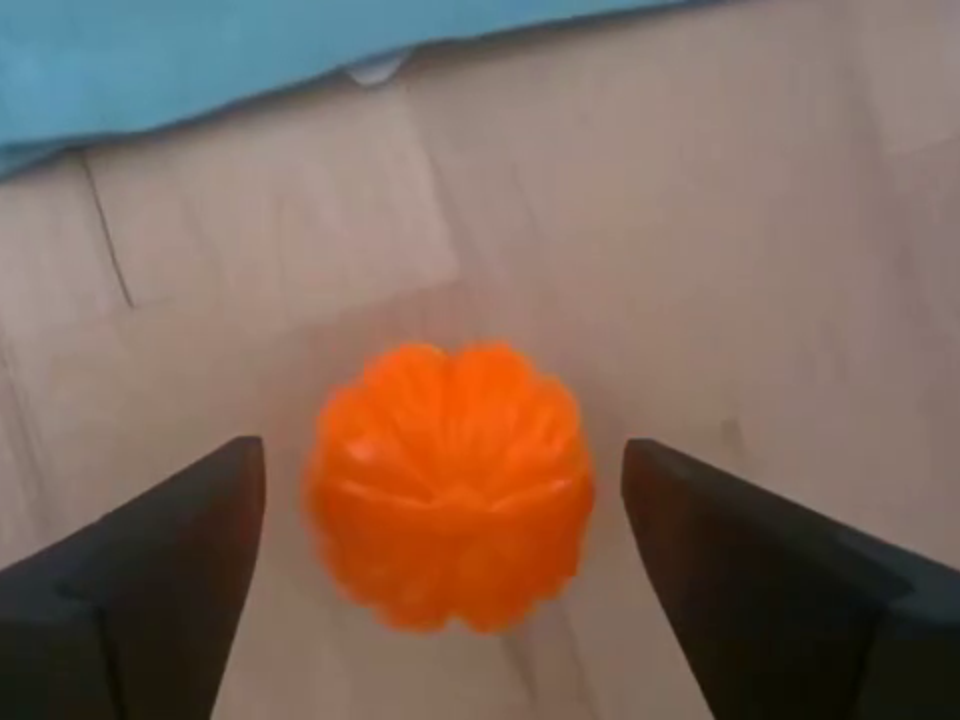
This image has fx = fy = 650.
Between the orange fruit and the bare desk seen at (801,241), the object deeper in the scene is the bare desk.
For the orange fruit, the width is 4.7 centimeters.
